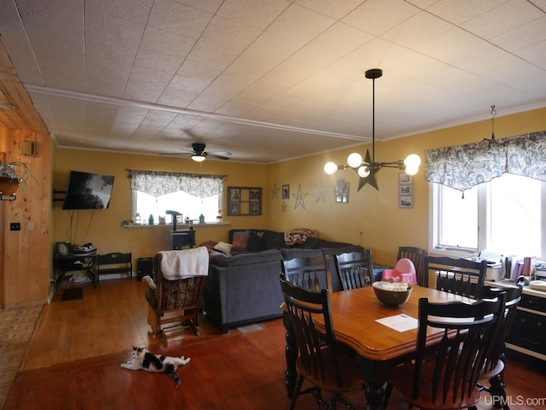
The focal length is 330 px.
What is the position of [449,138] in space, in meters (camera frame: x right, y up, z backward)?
(2.22, 0.84, -4.10)

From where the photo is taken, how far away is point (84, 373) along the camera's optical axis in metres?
2.76

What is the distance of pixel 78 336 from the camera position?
3522 mm

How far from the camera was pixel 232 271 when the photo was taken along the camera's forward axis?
3629mm

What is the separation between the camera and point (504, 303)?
1.64 metres

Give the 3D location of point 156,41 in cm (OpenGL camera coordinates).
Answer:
(-75, 106, -211)

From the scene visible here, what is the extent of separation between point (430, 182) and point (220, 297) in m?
3.07

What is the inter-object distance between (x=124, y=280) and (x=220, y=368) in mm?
4080

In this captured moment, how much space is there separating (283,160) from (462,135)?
13.3ft

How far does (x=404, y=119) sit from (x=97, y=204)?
5.31 metres

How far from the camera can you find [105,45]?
216cm

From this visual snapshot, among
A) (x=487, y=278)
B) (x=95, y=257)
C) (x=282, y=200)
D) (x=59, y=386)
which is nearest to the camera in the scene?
(x=59, y=386)

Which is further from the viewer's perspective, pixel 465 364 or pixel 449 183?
pixel 449 183

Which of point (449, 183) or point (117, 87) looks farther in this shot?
point (449, 183)

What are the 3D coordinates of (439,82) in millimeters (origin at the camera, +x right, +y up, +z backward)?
(1428, 1045, -2783)

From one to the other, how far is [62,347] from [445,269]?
12.3ft

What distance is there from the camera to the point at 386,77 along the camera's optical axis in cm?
270

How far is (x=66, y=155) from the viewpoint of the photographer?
19.7 ft

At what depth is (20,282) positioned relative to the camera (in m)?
4.45

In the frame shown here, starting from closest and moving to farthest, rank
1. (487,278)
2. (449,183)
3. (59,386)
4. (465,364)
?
(465,364), (59,386), (487,278), (449,183)

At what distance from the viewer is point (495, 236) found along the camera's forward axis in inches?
148

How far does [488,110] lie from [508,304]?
2.65 metres

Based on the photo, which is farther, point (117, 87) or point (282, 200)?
point (282, 200)
